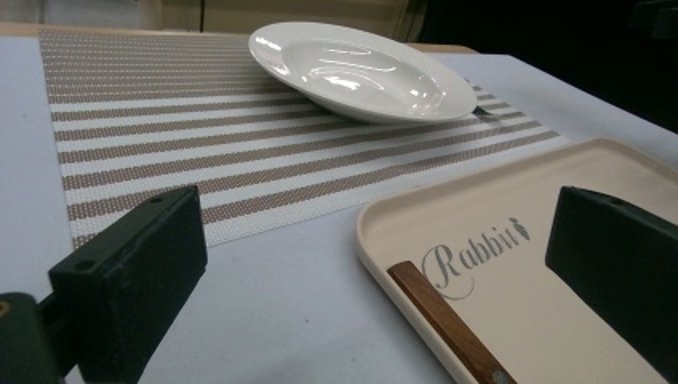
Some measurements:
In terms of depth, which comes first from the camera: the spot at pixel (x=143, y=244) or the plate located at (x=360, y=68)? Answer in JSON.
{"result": "spot at pixel (x=143, y=244)"}
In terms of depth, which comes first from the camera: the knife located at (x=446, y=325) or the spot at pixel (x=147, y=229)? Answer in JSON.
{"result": "spot at pixel (x=147, y=229)"}
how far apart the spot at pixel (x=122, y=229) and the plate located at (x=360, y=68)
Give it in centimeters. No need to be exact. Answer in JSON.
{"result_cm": 35}
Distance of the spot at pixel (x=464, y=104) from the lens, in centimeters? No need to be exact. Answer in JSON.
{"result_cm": 30}
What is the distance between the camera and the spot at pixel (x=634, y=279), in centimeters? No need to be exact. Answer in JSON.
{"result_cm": 7}
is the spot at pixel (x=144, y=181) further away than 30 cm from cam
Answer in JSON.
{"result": false}
